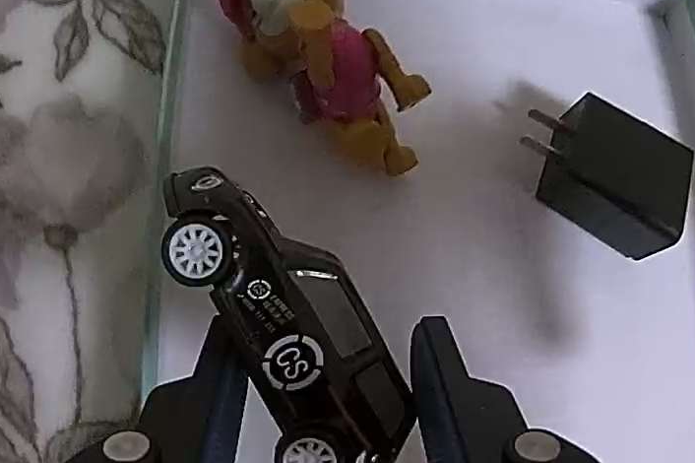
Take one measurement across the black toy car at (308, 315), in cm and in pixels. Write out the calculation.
True size: about 2.5 cm
Edges: (236, 355), (357, 289)
Size in the image = sqrt((357 - 236)^2 + (355 - 289)^2) = 138 px
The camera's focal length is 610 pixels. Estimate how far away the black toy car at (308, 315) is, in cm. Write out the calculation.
Depth = focal length * true size / size in the image = 610 * 2.5 / 138 = 11.1 cm
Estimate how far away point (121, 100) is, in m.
0.191
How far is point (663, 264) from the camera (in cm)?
21.5
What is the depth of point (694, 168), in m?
0.234
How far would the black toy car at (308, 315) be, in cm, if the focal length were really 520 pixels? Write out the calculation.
Depth = focal length * true size / size in the image = 520 * 2.5 / 138 = 9.4 cm
